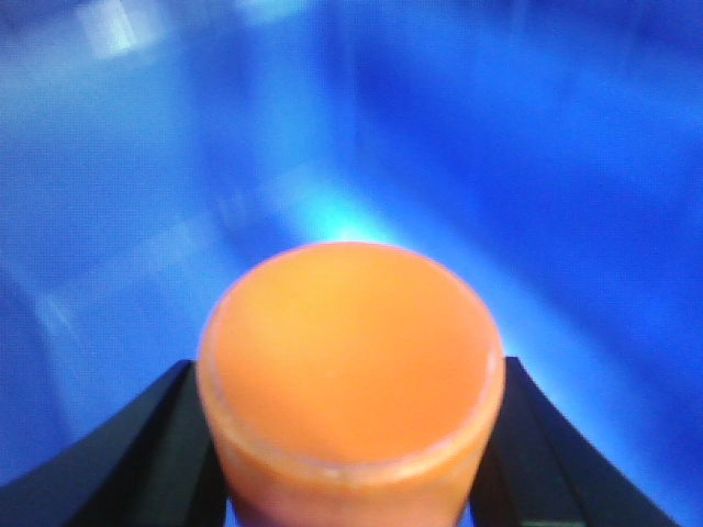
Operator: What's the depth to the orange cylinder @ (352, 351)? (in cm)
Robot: The depth is 8.1 centimetres.
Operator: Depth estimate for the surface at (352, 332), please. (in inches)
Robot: Roughly 3.3 inches from the viewpoint.
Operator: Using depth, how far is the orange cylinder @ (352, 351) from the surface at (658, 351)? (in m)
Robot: It's about 0.266 metres.
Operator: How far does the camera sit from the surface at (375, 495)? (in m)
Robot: 0.068 metres or so.
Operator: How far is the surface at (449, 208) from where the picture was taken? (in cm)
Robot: It's 37.1 centimetres away.
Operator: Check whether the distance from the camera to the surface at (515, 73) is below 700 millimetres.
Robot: yes
